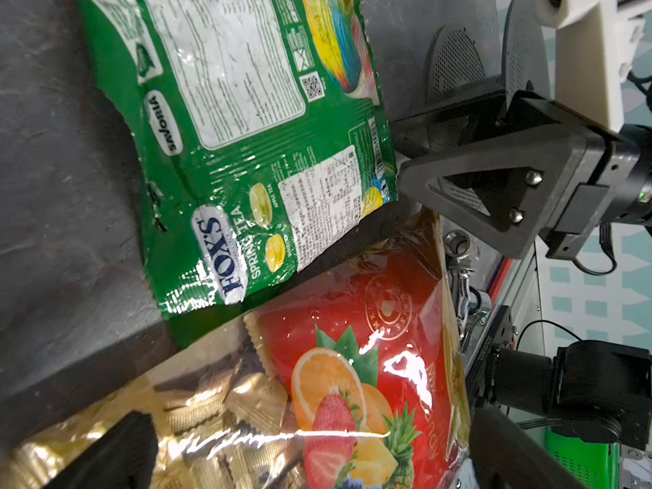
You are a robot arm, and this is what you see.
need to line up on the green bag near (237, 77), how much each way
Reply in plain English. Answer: Adjust 1.2 in left and 3.2 in up.
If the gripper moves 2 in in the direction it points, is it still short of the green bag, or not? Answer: Yep.
